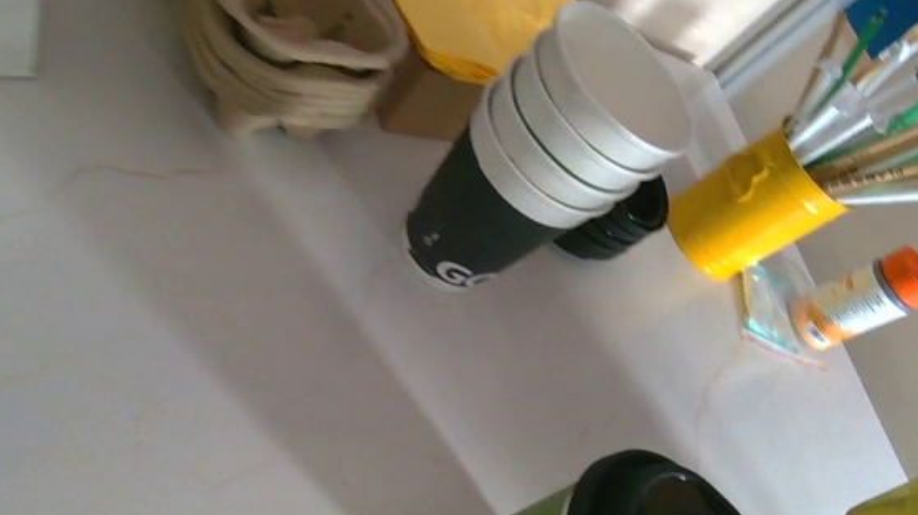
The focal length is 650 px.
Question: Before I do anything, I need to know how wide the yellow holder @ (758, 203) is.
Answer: 4.4 in

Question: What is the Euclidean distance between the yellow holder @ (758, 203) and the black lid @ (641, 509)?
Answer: 15.1 in

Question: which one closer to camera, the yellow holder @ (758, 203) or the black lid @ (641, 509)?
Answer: The black lid

